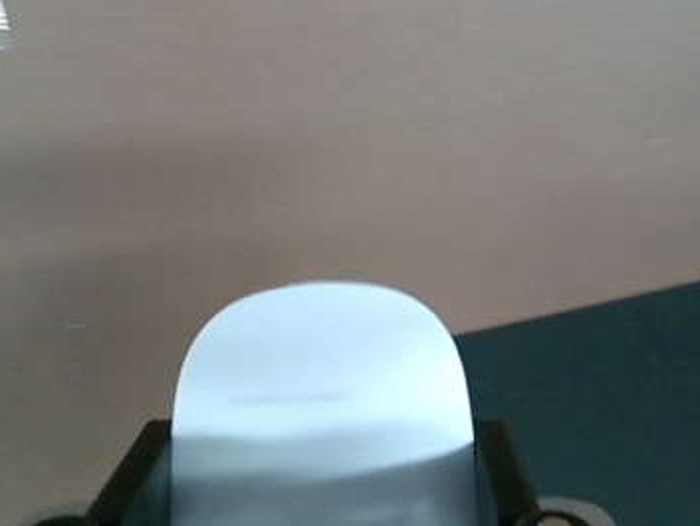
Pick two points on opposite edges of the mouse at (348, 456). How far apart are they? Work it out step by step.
Actual size ~ 5.5 cm
Edges: (171, 456), (472, 456)
Size in the image = 472 - 171 = 301 px
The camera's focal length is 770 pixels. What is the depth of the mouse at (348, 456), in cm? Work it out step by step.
Depth = focal length * actual size / size in the image = 770 * 5.5 / 301 = 14.1 cm
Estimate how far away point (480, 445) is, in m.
0.143
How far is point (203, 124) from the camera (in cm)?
33.1
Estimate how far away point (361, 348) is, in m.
0.146
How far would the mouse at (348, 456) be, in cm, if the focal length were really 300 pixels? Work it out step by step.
Depth = focal length * actual size / size in the image = 300 * 5.5 / 301 = 5.5 cm
